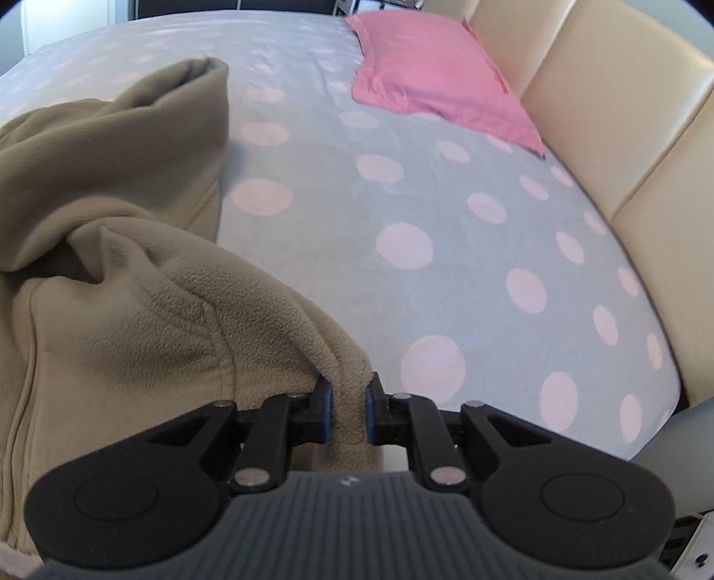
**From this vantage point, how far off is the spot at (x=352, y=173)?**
43.1 cm

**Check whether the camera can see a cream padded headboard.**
yes

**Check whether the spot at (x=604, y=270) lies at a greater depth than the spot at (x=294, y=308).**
yes

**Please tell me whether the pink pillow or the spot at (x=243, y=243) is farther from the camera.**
the pink pillow

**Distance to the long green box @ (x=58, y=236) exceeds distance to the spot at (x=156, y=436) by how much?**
no long green box in view

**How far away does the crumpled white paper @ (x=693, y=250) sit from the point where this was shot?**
not in the image

